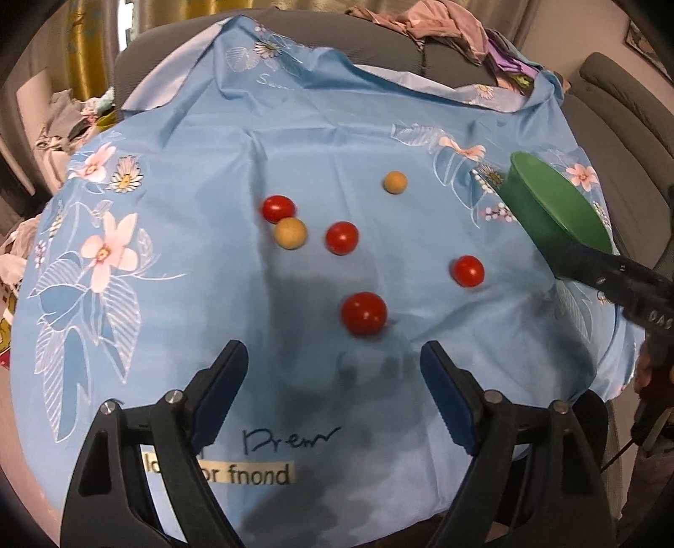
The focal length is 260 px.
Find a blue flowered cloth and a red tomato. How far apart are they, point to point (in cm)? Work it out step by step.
Blue flowered cloth: pixel (158, 261), depth ~ 17.9 cm
Red tomato: pixel (363, 311), depth ~ 16.3 cm
Offset across the image ~ 17.1 cm
Depth offset = 17.9 - 16.3 = 1.6 cm
Distance = sqrt(offset across the image**2 + depth offset**2) = sqrt(17.1**2 + 1.6**2) = 17.2 cm
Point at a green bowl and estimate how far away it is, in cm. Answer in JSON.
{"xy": [555, 216], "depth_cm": 19.5}
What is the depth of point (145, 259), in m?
0.178
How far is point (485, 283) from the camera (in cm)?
21.8
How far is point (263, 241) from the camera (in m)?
0.178
